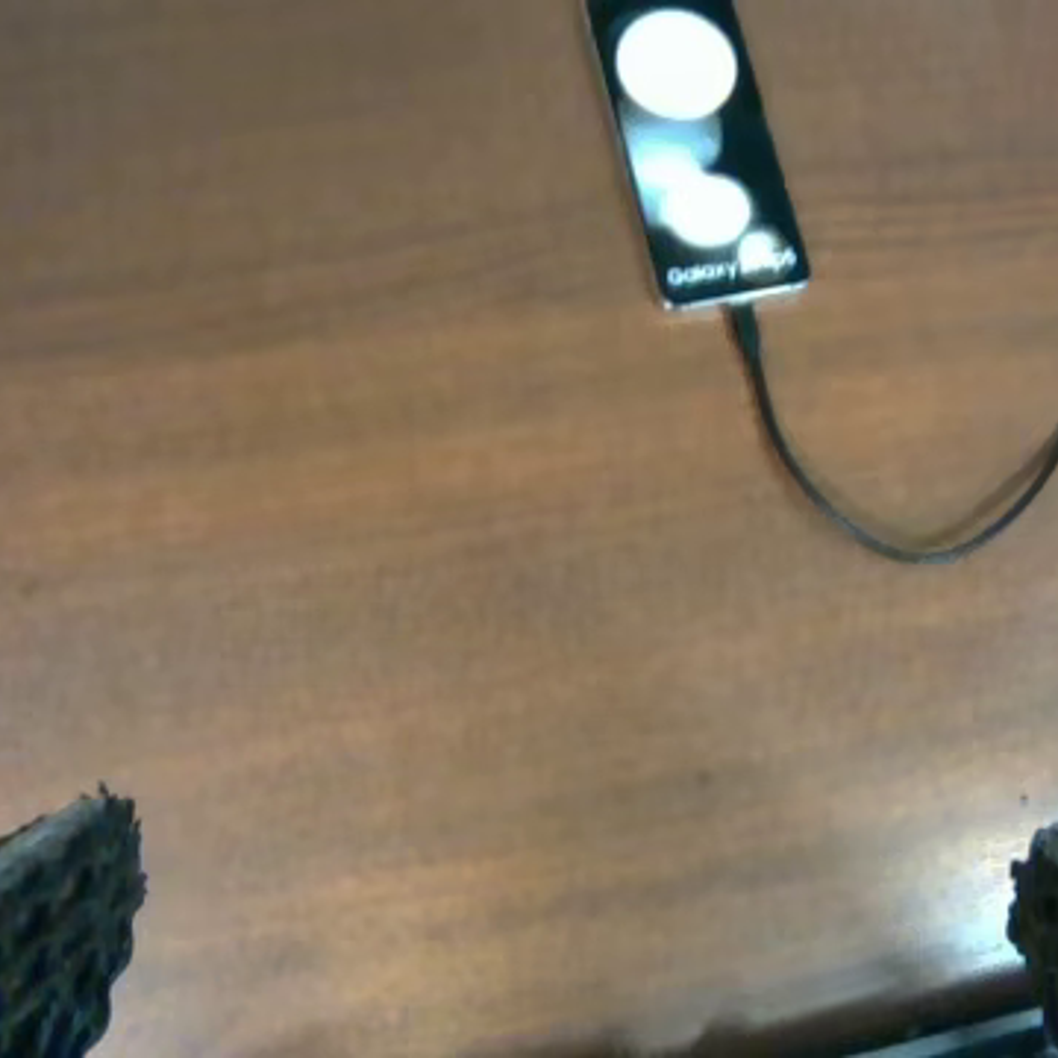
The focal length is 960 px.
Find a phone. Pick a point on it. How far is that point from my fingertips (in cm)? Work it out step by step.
Where the fingertips would meet: at (589, 869), depth ~ 9.5 cm
Phone: at (724, 236), depth ~ 42.7 cm
Ahead = object depth - fingertip depth = 42.7 - 9.5 = 33.2 cm
Right of the fingertips ~ 5.7 cm
Down from the fingertips ~ -16.6 cm
Total distance = sqrt(ahead**2 + right**2 + down**2) = sqrt(33.2**2 + 5.7**2 + (-16.6)**2) = 37.6 cm
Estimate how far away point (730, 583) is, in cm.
40.4
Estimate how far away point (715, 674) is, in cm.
39.6
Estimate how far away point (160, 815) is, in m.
0.36
